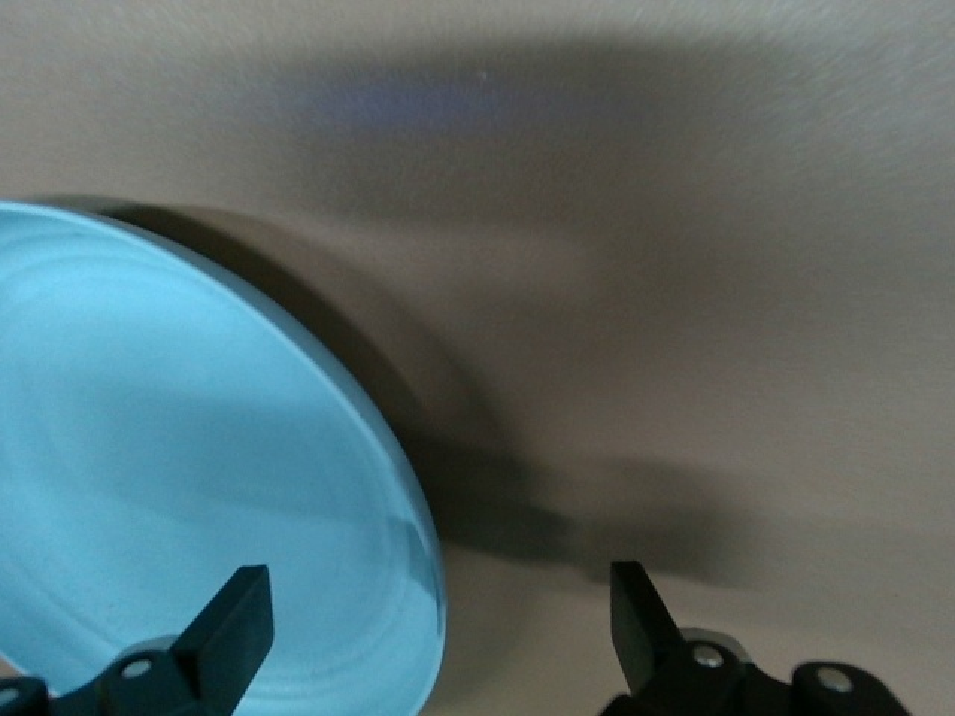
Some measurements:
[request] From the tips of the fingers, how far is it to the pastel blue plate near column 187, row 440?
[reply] 86 millimetres
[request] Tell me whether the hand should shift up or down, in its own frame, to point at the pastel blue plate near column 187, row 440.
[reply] up
